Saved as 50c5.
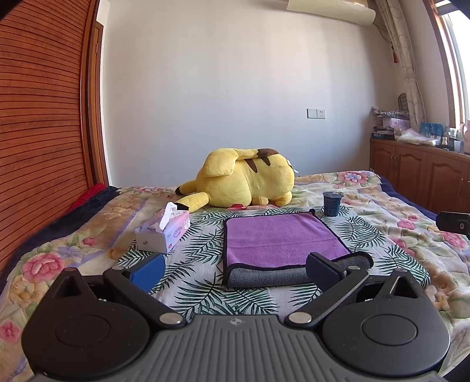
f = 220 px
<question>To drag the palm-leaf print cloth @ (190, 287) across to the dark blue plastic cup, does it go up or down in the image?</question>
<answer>up</answer>
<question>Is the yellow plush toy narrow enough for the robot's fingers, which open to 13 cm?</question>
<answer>no</answer>
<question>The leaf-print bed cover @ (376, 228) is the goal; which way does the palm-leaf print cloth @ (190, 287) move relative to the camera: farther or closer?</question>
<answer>farther</answer>
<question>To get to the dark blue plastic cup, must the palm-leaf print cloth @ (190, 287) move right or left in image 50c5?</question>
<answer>right</answer>
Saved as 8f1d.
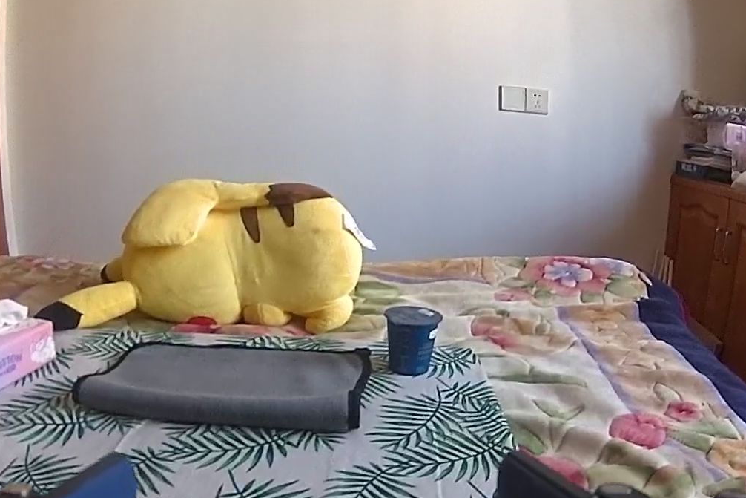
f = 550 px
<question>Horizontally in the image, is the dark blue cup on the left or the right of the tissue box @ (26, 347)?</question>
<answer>right</answer>
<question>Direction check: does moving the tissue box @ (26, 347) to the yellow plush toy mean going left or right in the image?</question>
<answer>right</answer>
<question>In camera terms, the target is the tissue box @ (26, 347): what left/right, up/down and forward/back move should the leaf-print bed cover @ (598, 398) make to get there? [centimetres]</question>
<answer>70.1 cm left / 6.2 cm up / 1.0 cm back</answer>
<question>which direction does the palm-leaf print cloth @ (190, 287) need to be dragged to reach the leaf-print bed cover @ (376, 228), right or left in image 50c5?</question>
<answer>right</answer>
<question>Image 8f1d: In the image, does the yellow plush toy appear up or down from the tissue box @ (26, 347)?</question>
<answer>up</answer>
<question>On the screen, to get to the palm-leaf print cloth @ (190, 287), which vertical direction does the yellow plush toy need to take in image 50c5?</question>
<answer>down</answer>
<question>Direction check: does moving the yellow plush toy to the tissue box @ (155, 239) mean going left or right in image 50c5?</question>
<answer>left</answer>
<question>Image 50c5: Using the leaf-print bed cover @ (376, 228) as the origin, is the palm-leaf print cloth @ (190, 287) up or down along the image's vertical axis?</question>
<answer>down</answer>
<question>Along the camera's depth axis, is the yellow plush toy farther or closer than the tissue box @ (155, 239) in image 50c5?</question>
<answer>farther</answer>
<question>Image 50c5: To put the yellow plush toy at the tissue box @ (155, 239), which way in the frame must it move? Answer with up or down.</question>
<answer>down</answer>
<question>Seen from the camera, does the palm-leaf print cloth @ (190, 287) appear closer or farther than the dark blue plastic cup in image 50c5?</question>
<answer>closer</answer>
